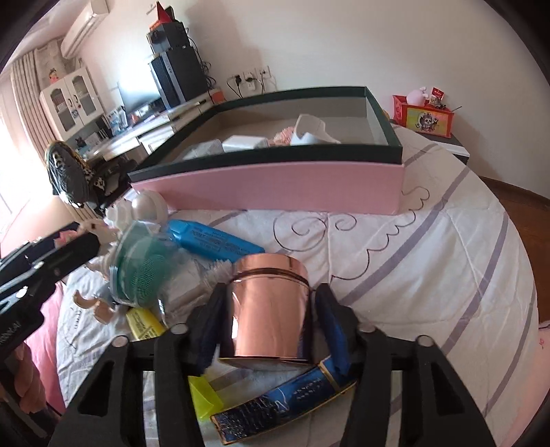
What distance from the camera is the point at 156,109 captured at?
3.978 feet

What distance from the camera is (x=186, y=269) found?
0.140 m

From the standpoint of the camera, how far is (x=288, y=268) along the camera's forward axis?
0.103 m

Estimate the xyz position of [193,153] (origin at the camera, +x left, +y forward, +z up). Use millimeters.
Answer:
(96, 237, 101)

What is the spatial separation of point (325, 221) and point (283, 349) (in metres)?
0.108

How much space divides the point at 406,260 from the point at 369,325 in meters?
0.069

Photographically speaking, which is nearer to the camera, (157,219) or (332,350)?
(332,350)

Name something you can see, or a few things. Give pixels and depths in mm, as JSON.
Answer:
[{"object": "striped quilt", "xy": [430, 261], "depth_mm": 112}, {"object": "teal round container", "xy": [141, 272], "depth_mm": 123}, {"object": "shiny copper canister", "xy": [270, 309], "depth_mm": 89}, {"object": "blue marker pack", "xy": [213, 241], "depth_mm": 160}]

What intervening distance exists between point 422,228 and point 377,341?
110mm

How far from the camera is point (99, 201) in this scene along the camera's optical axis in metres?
1.292

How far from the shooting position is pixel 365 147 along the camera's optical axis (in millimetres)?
120

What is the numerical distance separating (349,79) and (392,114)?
33.7cm

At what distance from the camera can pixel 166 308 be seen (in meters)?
0.129

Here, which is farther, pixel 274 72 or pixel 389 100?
pixel 274 72

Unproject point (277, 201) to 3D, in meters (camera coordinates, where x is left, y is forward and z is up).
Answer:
(-0.006, 0.175, 0.029)

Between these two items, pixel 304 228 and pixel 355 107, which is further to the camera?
pixel 355 107

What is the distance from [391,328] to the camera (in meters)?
0.095

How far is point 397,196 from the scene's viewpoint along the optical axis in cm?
13.5
